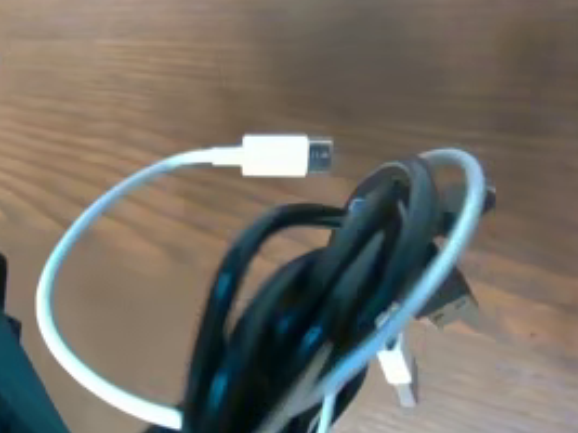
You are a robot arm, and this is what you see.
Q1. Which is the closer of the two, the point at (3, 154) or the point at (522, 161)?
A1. The point at (522, 161)

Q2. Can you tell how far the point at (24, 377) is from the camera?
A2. 13.8 centimeters

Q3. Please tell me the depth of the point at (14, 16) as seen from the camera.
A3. 55.2 centimeters

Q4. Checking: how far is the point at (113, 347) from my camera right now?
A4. 41.3 centimeters

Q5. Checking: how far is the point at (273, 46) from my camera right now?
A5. 41.2 centimeters

